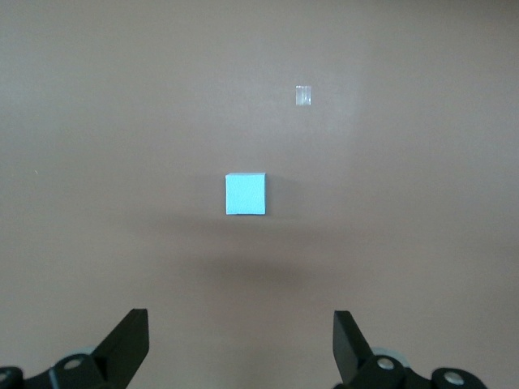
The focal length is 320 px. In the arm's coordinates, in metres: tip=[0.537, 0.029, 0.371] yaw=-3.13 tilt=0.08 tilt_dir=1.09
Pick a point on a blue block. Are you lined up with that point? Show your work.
Blue block: pixel (246, 198)
Where the gripper would land: (263, 205)
Gap right in the picture: about -0.027 m
Gap up in the picture: about 0.010 m
Picture right, in the arm's axes = (cos(yaw), sin(yaw)) = (cos(-3.13), sin(-3.13)) = (-1.000, -0.012)
Picture up, in the arm's axes = (-sin(yaw), cos(yaw)) = (0.012, -1.000)
Move = gap right * picture right + gap up * picture up = -0.027 * (-1.000, -0.012) + 0.010 * (0.012, -1.000) = (0.027, -0.010) m
New position = tip + move = (0.537, 0.029) + (0.027, -0.010) = (0.564, 0.019) m
Distance to move = sqrt(0.027^2 + (-0.010)^2) = 0.029 m
Lined up (within 0.02 m)? 0.029 >= 0.02, so no
